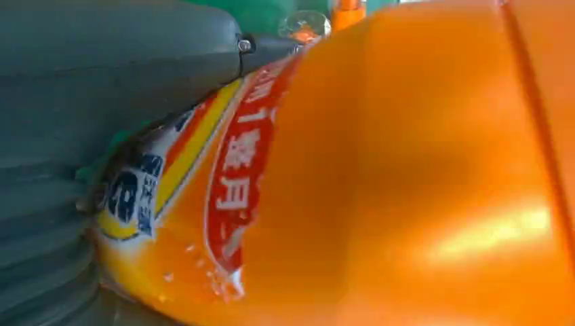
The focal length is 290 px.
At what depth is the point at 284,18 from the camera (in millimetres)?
357

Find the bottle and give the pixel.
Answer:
(380, 176)
